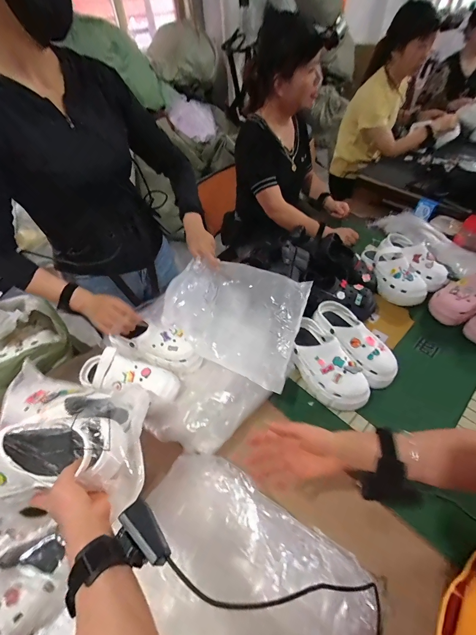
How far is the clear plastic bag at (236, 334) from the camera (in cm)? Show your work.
Edges: (163, 302), (295, 338)
Real size: about 33.2 cm
Apparent size = sqrt((295 - 163)^2 + (338 - 302)^2) = 137 px
Focal length: about 290 px
Distance = focal length * real size / apparent size = 290 * 33.2 / 137 = 70.3 cm
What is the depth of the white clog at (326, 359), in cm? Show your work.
Edges: (301, 323), (368, 401)
Real size: about 25.3 cm
Apparent size = sqrt((368 - 301)^2 + (401 - 323)^2) = 103 px
Distance = focal length * real size / apparent size = 290 * 25.3 / 103 = 71.2 cm
